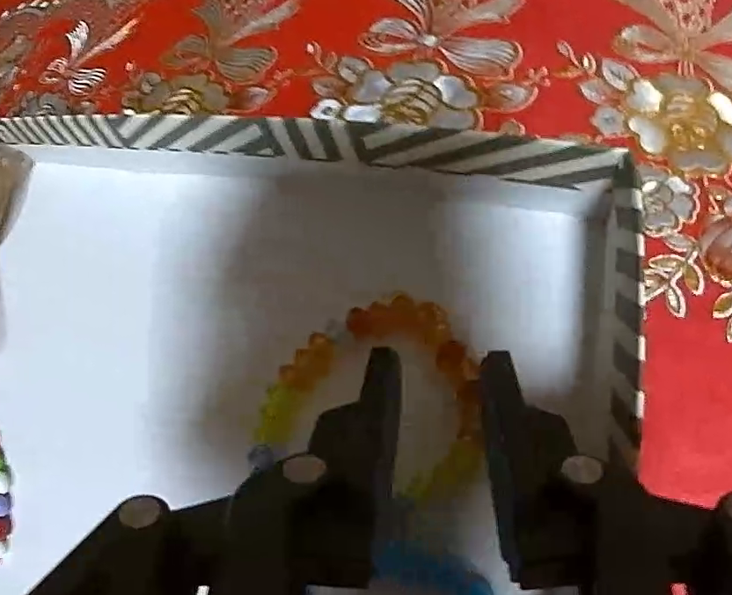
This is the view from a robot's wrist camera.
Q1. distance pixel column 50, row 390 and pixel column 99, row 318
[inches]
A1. 1.5 inches

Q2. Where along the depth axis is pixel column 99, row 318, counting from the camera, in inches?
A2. 7.5 inches

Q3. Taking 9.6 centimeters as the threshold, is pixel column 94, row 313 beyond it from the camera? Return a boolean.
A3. true

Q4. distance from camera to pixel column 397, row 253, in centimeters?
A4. 16.9 centimeters

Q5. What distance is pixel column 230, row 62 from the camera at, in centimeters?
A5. 23.0 centimeters

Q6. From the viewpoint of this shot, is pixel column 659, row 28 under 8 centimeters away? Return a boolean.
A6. false

